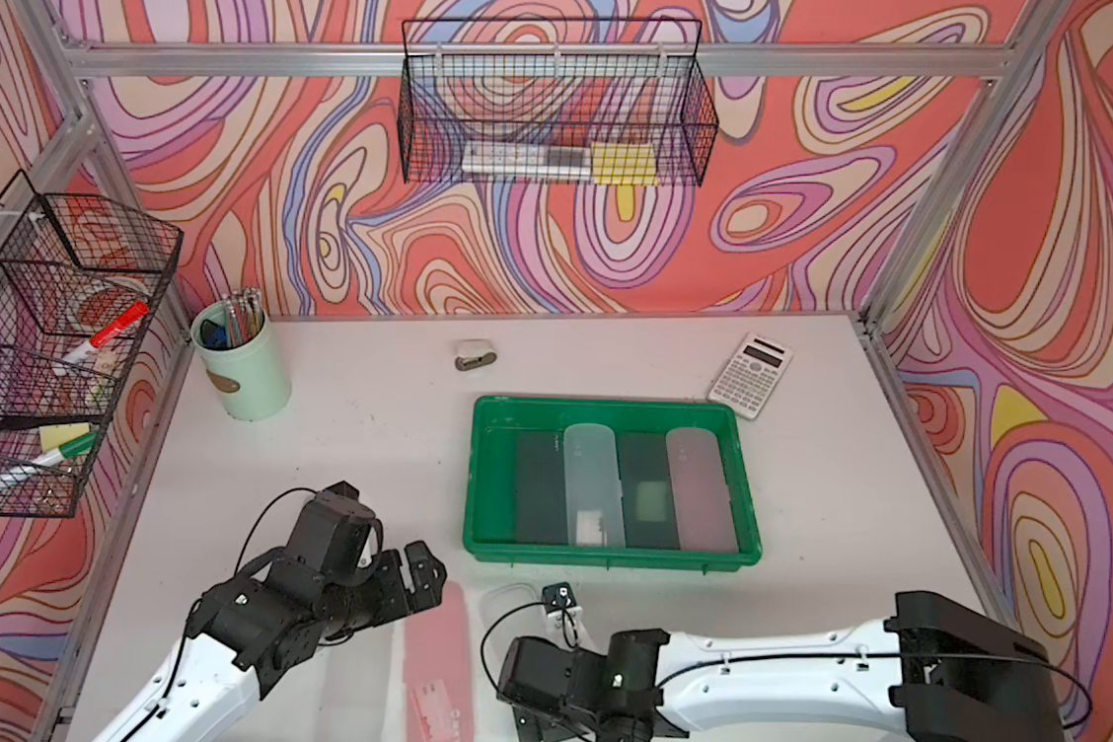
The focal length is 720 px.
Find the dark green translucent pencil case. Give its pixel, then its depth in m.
(643, 455), 1.026 m
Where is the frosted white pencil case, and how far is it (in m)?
(593, 482), 1.015 m
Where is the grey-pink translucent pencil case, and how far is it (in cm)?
(707, 522), 96.6 cm
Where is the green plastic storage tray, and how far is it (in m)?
(578, 482), 1.022 m
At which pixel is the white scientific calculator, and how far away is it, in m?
(746, 386), 1.120 m
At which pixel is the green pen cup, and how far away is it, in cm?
(235, 337), 102.6 cm
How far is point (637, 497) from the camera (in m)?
0.997
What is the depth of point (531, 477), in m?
1.005
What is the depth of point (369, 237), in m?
1.149
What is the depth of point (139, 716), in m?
0.478
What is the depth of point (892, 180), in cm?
107.9
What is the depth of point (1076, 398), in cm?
82.9
